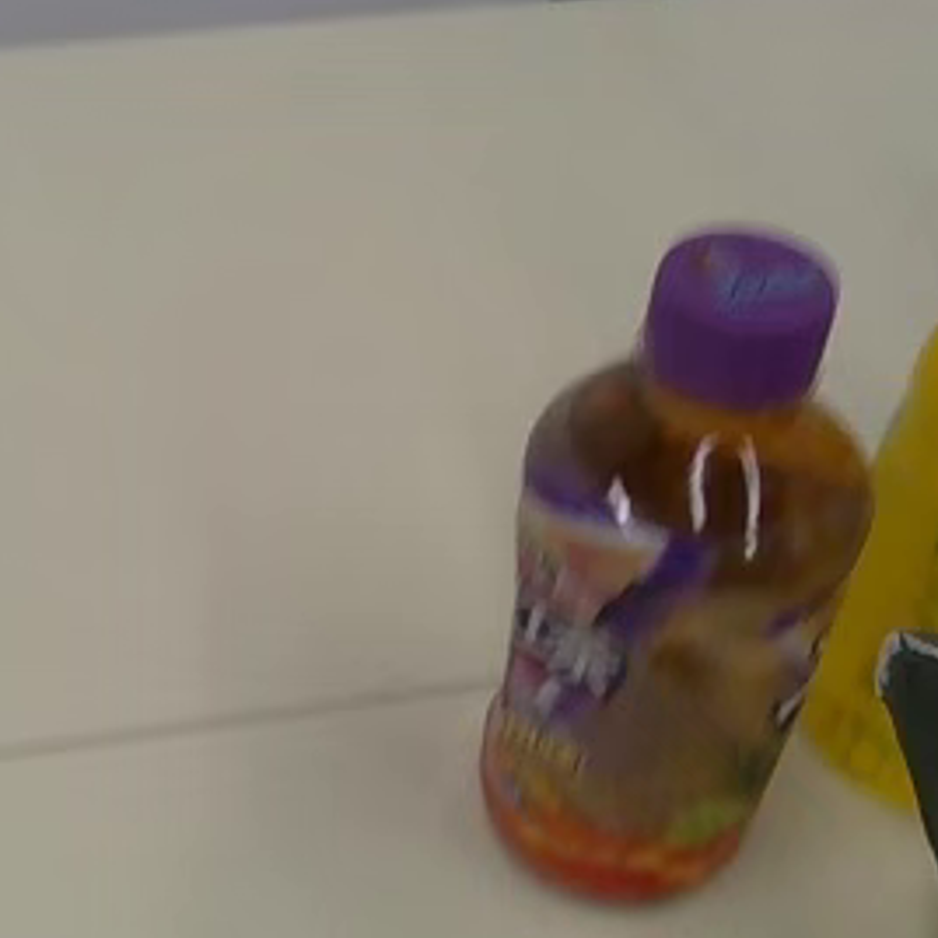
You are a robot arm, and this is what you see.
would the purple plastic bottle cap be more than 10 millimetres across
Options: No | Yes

Yes

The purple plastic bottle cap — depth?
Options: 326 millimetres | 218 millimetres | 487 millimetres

218 millimetres

